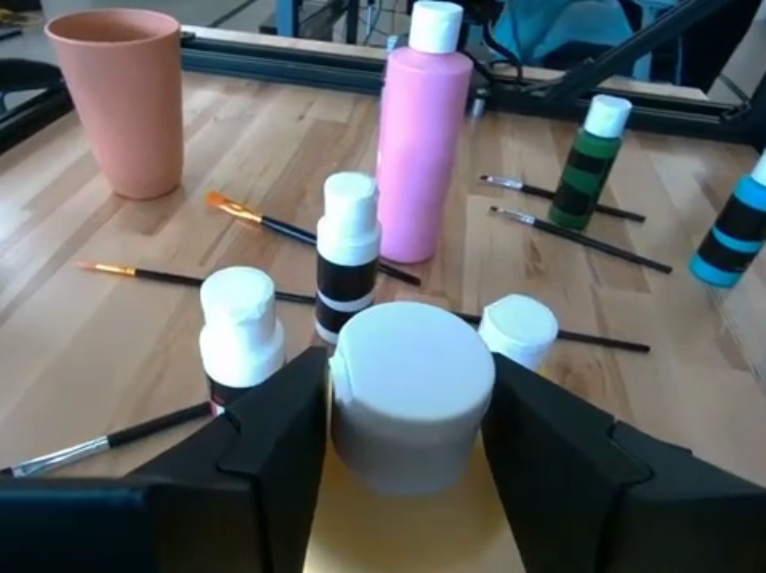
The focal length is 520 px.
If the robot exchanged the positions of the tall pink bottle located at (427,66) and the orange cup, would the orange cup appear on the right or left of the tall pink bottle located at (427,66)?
right

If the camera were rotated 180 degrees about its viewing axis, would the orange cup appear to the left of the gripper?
no

